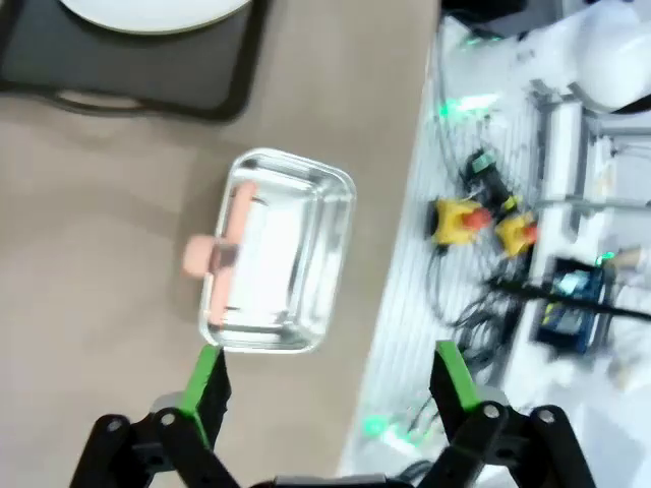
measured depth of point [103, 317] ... 313 mm
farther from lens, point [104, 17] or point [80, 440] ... point [80, 440]
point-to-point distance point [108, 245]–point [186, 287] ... 90 mm
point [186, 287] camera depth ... 354 mm
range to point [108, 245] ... 310 mm
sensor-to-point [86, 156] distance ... 289 mm
